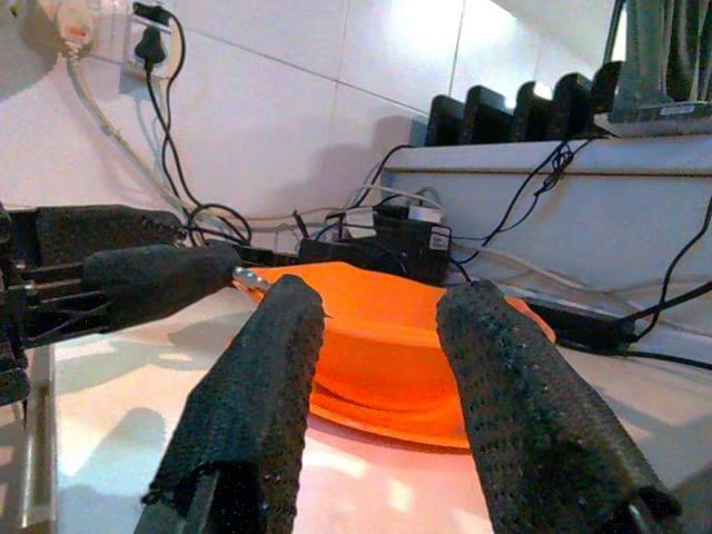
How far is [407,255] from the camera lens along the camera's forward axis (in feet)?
2.143

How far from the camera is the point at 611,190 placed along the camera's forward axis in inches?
20.29

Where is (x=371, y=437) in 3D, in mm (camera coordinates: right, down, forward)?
(8, 89, 226)

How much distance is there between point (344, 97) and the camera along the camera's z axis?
801mm

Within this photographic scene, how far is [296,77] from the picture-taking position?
0.745m

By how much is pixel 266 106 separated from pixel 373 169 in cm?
23.6

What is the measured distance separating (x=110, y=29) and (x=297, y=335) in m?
0.672

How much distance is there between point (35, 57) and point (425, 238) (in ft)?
1.829

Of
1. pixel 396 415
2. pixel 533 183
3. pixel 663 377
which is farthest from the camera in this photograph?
pixel 533 183

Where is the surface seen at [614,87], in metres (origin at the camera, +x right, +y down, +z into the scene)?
(0.337, -0.228, 0.574)

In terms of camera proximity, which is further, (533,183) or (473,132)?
(473,132)

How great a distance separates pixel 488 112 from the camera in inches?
29.88

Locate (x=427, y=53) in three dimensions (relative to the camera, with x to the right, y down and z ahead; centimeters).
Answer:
(14.4, -41.8, 88.6)

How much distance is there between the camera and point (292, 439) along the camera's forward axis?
68 mm

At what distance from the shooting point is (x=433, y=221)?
2.204ft

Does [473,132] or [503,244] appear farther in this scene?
[473,132]

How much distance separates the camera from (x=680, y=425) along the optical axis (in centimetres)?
31.0

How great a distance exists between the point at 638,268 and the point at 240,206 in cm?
56.0

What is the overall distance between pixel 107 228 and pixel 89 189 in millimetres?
502

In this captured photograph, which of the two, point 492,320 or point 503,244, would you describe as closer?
point 492,320

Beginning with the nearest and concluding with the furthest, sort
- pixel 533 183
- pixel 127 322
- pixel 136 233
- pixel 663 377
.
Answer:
pixel 127 322 → pixel 136 233 → pixel 663 377 → pixel 533 183

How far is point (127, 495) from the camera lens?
0.166 metres

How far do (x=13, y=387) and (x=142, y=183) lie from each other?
571 mm
